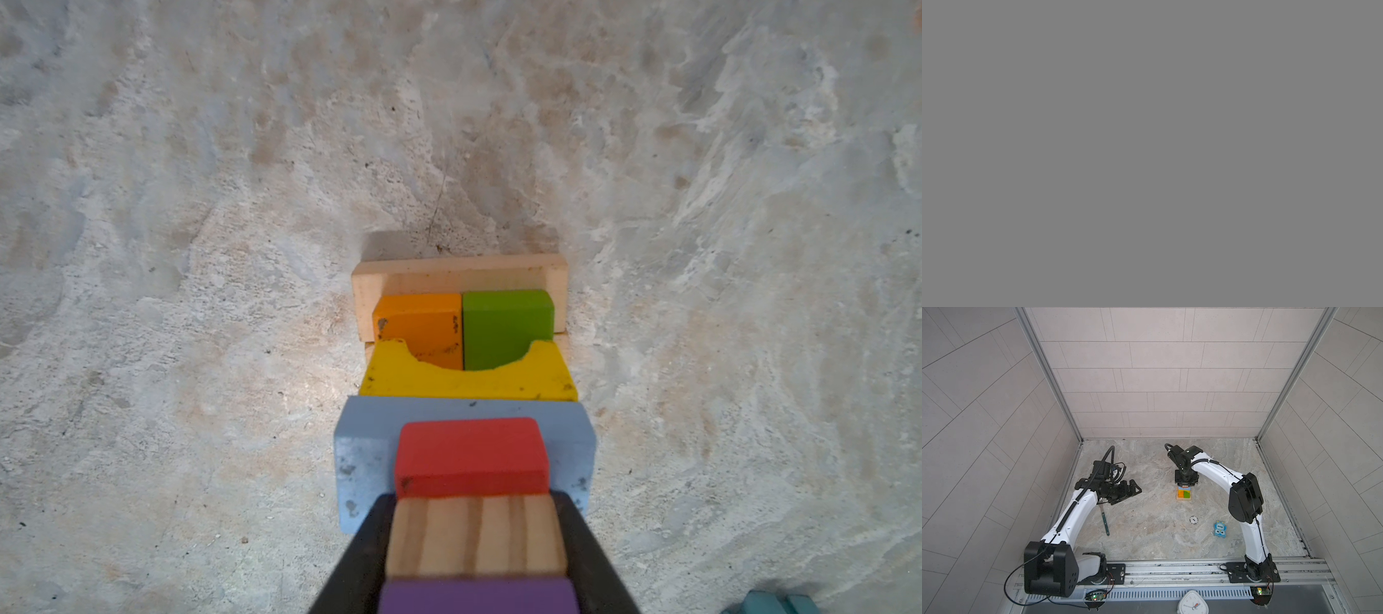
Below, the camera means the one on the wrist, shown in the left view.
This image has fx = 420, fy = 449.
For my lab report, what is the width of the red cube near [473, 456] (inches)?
0.6 inches
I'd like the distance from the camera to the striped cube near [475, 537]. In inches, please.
2.8 inches
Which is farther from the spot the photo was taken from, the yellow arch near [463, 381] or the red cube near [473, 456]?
The yellow arch
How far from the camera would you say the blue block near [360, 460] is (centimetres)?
9.6 centimetres
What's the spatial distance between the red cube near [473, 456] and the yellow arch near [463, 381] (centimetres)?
3.2 centimetres
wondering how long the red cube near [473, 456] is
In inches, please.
1.2 inches
